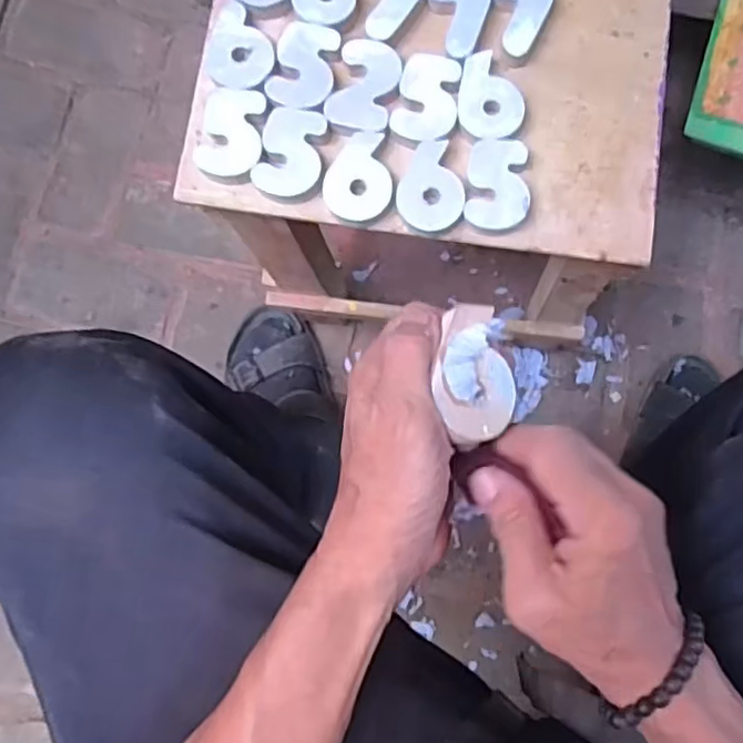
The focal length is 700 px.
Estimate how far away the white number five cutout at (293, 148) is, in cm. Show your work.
Edge pixels: (288, 108), (288, 199)
Actual size: about 6.1 cm
Size in the image = 199 - 108 = 91 px
Depth = focal length * actual size / size in the image = 700 * 6.1 / 91 = 46.9 cm
